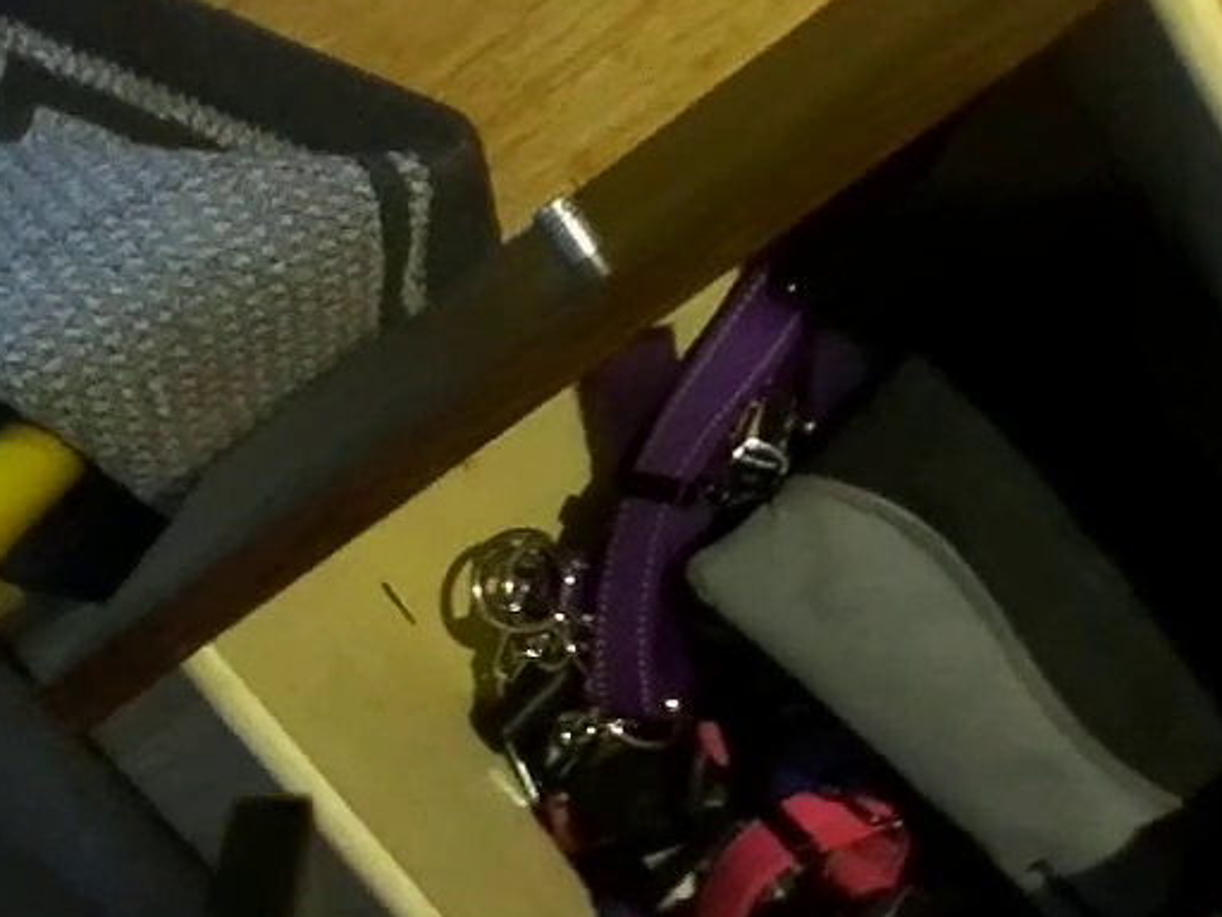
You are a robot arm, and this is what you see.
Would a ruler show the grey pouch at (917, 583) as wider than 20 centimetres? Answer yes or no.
No

